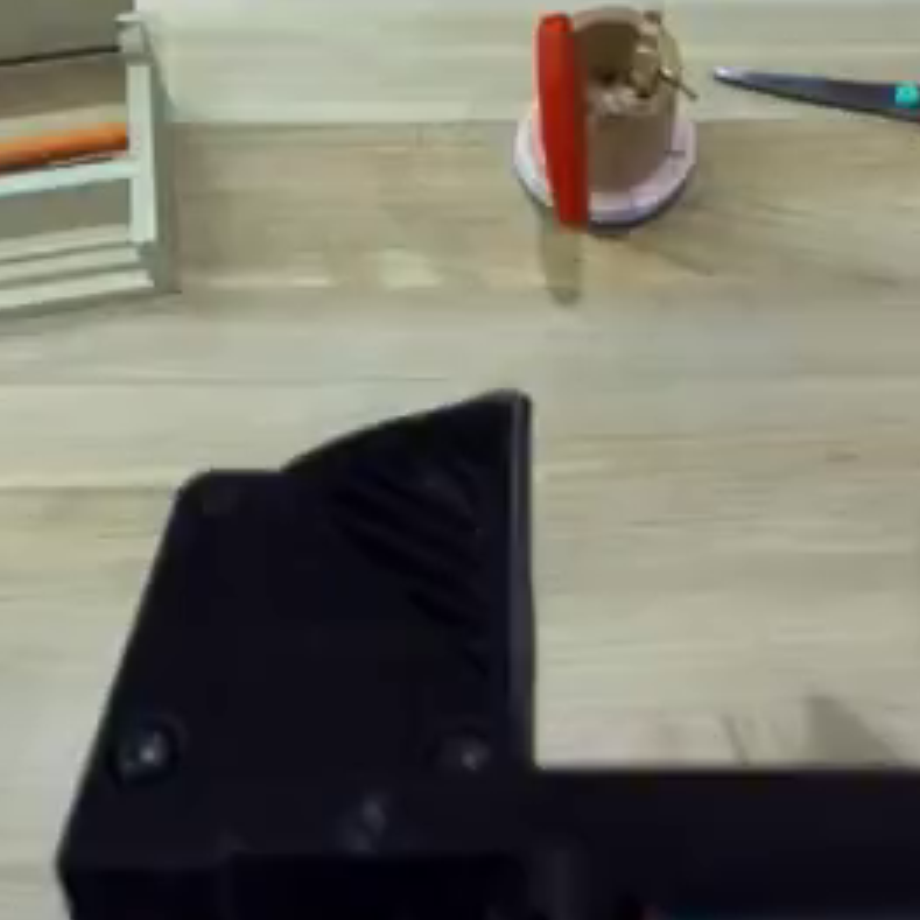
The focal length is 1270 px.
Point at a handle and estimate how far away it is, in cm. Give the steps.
Location: (557, 36)
Endpoints: (554, 15), (569, 224)
Span in pixels = √((569 − 554)² + (224 − 15)²) = 210 px
True span ≈ 7.7 cm
Distance from the camera = focal length × true span ÷ span in pixels = 1270 × 7.7 ÷ 210 = 46.6 cm
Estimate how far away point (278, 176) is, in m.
0.583
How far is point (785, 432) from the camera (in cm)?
52.0
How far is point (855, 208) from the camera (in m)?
0.577
